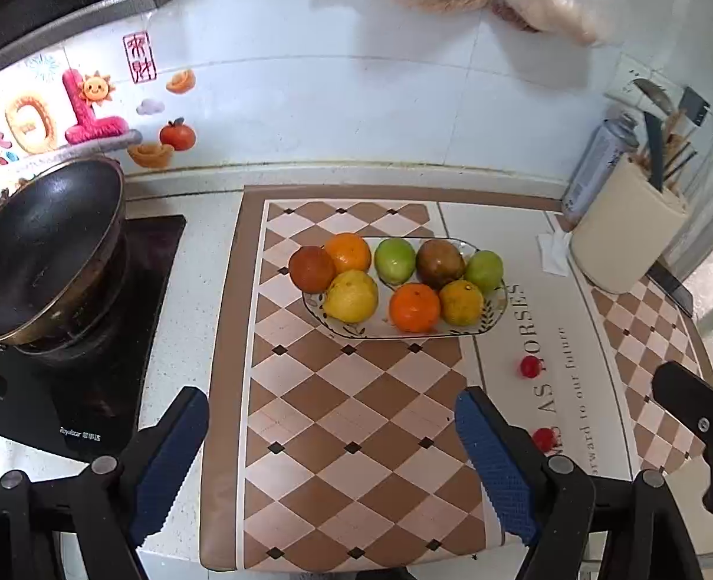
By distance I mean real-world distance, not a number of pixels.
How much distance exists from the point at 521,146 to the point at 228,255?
52.7cm

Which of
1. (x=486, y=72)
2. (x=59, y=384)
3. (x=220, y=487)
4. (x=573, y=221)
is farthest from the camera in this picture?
(x=573, y=221)

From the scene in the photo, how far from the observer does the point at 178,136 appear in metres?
0.490

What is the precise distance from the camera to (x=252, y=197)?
22.62 inches

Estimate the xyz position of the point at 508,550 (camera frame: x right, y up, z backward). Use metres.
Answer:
(0.530, -0.865, -0.902)

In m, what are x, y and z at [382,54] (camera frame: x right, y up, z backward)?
(0.041, 0.322, -0.419)

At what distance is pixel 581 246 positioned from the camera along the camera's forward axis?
1.753ft

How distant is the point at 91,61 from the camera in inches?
13.34

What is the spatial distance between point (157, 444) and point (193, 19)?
49.6 centimetres

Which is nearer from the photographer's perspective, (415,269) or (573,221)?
(415,269)

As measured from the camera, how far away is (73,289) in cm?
28.5

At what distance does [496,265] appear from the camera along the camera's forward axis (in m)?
0.452

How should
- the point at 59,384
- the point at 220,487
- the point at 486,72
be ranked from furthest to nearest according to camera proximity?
the point at 486,72 → the point at 59,384 → the point at 220,487

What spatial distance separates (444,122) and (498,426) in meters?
0.537

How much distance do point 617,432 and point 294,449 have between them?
0.443m

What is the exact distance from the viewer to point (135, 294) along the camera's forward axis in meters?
0.446

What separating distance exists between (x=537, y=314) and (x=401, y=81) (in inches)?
15.44

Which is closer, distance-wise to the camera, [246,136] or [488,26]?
[488,26]

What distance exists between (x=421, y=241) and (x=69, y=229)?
0.536 m

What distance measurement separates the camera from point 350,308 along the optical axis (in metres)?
0.409

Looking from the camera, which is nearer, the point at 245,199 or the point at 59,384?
the point at 59,384

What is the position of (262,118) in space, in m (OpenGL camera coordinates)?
(-0.138, 0.260, -0.489)

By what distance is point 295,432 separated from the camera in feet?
1.225
